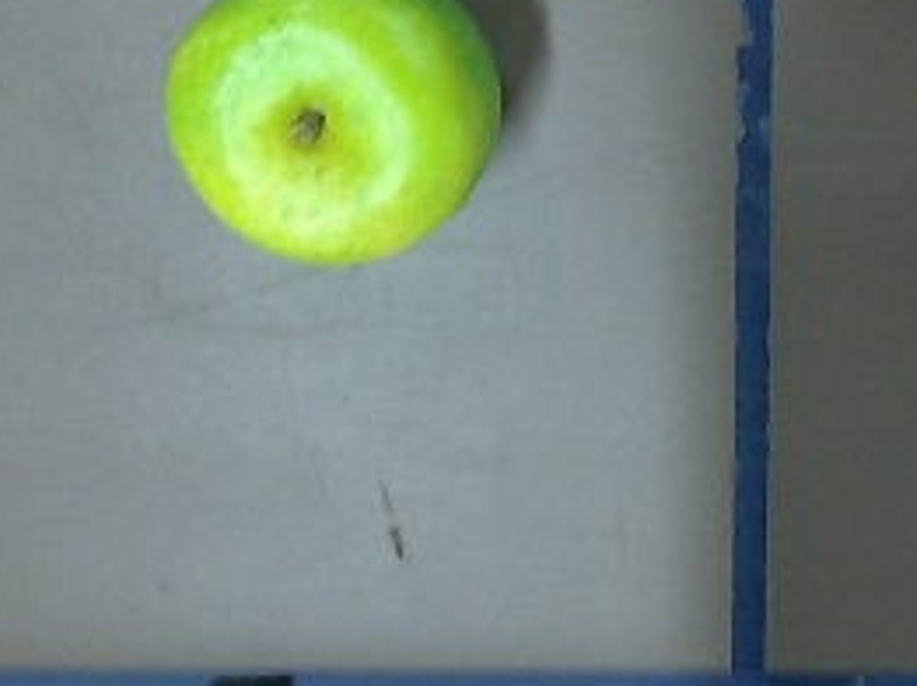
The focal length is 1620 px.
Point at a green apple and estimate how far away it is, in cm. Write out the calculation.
Position in the image: (337, 96)
Endpoints: (207, 203), (465, 10)
Size in the image = sqrt((465 - 207)^2 + (203 - 10)^2) = 322 px
Real size: about 7.9 cm
Depth = focal length * real size / size in the image = 1620 * 7.9 / 322 = 39.7 cm
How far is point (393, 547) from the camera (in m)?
0.474
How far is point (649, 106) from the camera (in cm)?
45.0
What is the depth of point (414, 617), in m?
0.478
